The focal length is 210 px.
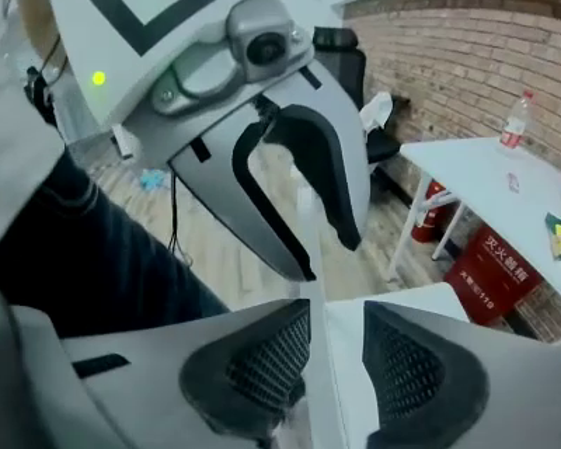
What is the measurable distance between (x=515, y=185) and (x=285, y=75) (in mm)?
602

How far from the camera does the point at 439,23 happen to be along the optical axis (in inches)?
24.21

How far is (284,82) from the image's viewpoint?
0.380 ft

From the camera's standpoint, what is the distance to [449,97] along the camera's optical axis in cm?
75.4

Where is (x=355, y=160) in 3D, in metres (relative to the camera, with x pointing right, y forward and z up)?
(0.046, 0.124, 0.040)

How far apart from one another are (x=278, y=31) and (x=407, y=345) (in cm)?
15.6

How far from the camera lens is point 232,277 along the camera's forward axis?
1.168 metres

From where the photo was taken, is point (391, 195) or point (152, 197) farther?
point (152, 197)

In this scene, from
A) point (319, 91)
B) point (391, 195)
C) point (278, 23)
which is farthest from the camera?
point (391, 195)

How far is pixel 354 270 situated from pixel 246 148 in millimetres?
1090

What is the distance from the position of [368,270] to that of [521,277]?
0.727m

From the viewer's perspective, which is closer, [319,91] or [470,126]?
[319,91]

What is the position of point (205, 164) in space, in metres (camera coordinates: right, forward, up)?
(-0.045, 0.123, 0.034)

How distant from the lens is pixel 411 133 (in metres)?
1.131

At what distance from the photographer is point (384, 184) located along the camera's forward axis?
153.4cm

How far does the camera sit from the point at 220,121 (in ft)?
0.389

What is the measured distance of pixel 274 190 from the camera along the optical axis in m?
1.657

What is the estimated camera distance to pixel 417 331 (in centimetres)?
5.9

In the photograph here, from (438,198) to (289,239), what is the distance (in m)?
0.807

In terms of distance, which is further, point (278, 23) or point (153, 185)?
point (153, 185)

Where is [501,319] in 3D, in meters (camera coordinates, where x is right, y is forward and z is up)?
(1.018, 0.645, -0.511)

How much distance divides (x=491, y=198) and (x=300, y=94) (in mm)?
486

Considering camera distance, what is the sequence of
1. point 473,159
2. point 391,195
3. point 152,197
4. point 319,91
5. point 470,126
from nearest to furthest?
point 319,91, point 473,159, point 470,126, point 391,195, point 152,197
